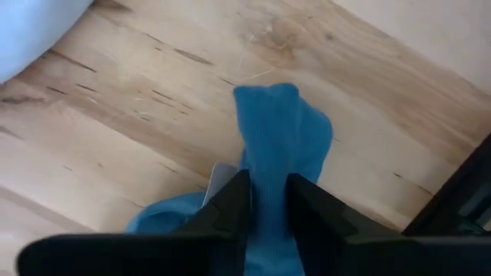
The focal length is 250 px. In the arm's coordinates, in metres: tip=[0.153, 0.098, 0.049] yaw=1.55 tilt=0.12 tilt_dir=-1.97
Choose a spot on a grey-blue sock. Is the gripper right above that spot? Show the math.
Grey-blue sock: pixel (281, 130)
Where the gripper would land: (270, 181)
Gap right in the image ~ 0.004 m
Gap up in the image ~ 0.023 m
Image right, in the arm's axes = (cos(yaw), sin(yaw)) = (cos(1.55), sin(1.55)) = (0.021, 1.000)
Image up, in the arm's axes = (-sin(yaw), cos(yaw)) = (-1.000, 0.021)
Move = gap right * image right + gap up * image up = 0.004 * (0.021, 1.000) + 0.023 * (-1.000, 0.021) = (-0.023, 0.004) m
Goal = tip + move = (0.153, 0.098) + (-0.023, 0.004) = (0.130, 0.102) m
Distance to move = sqrt((-0.023)**2 + 0.004**2) = 0.023 m
Lined up (within 0.02 m)? 0.023 >= 0.02, so no
